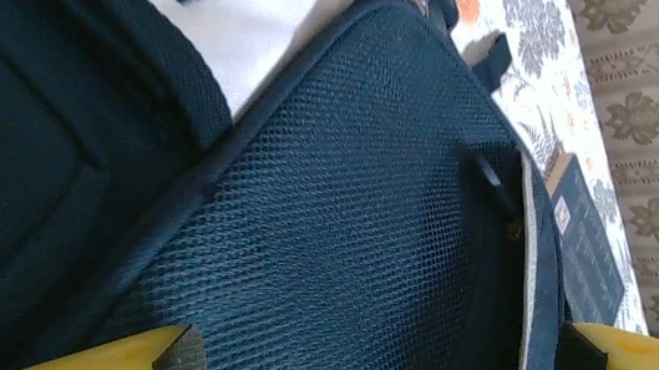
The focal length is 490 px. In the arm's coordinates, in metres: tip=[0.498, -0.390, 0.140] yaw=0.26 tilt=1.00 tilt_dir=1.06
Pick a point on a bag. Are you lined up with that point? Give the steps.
Bag: pixel (356, 249)
Where the gripper would land, going straight down: (285, 335)
Gap right in the picture ≈ 0.025 m
Gap up in the picture ≈ 0.020 m
Picture right, in the arm's axes = (cos(yaw), sin(yaw)) = (cos(0.26), sin(0.26)) = (0.966, 0.257)
Picture up, in the arm's axes = (-sin(yaw), cos(yaw)) = (-0.257, 0.966)
Move = gap right × picture right + gap up × picture up = 0.025 × (0.966, 0.257) + 0.020 × (-0.257, 0.966) = (0.019, 0.026) m
Target = tip + move = (0.498, -0.390) + (0.019, 0.026) = (0.517, -0.364) m
Length of the move = √(0.019² + 0.026²) = 0.032 m
Lined up (within 0.02 m)? 0.032 ≥ 0.02, so no
